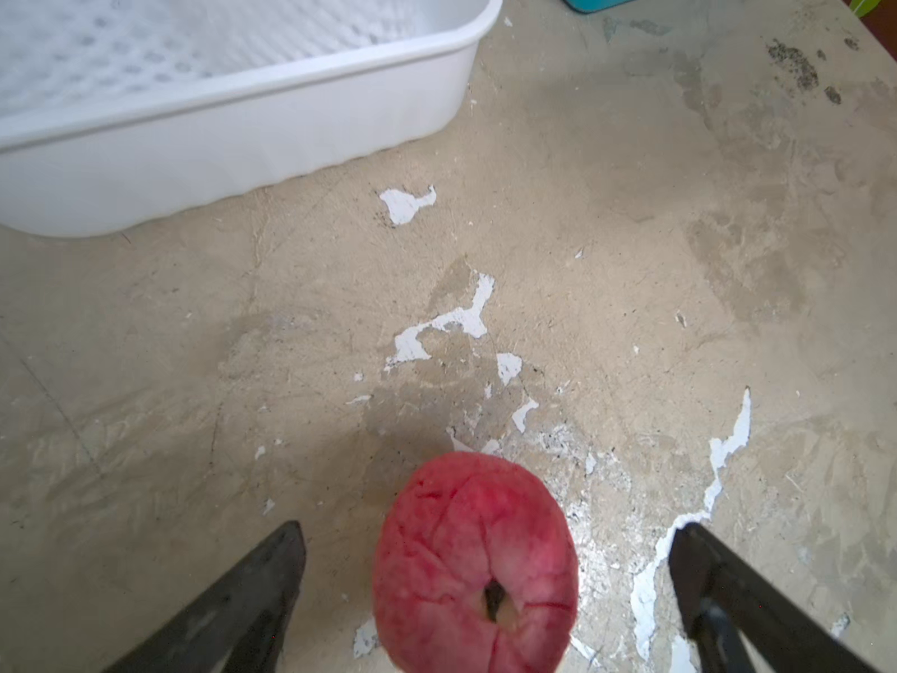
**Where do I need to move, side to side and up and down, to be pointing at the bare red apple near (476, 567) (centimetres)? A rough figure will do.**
Needs 0 cm left and 1 cm down to point at the bare red apple near (476, 567).

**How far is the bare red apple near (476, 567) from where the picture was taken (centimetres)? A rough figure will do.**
About 10 cm from the camera.

